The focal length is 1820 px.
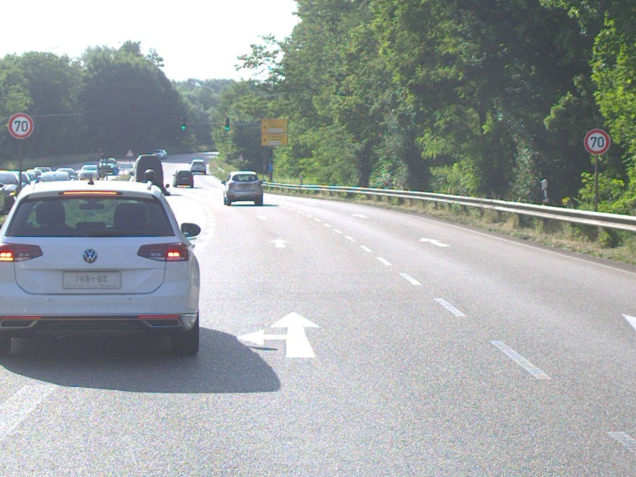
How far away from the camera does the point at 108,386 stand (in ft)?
42.3

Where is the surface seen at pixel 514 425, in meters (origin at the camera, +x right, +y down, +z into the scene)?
(1.19, 1.13, 11.14)

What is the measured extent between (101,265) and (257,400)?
1900 mm

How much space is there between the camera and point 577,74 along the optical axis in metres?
55.6

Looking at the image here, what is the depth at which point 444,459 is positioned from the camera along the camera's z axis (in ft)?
32.1

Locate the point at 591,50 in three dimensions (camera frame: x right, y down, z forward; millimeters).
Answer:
(7464, -5108, 49914)

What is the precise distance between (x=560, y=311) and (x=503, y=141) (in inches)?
1976

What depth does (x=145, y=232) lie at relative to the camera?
13.5 m

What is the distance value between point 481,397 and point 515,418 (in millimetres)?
1126

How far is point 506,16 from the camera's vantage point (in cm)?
5523

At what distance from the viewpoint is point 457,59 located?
67283mm

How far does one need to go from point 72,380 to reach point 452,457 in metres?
4.24

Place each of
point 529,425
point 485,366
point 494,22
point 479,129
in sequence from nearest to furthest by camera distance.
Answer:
point 529,425 → point 485,366 → point 494,22 → point 479,129

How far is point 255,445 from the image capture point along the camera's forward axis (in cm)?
1028

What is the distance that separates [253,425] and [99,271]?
9.28 feet

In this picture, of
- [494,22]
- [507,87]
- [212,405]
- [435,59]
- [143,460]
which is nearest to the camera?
[143,460]

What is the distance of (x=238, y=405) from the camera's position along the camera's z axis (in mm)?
11985

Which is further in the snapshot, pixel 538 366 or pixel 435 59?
pixel 435 59

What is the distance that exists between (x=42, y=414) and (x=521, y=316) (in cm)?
893

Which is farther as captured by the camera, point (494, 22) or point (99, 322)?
point (494, 22)

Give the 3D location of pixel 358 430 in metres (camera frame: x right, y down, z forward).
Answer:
(0.24, 1.14, 10.87)

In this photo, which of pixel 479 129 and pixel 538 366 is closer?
pixel 538 366

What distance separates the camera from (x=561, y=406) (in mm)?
12128
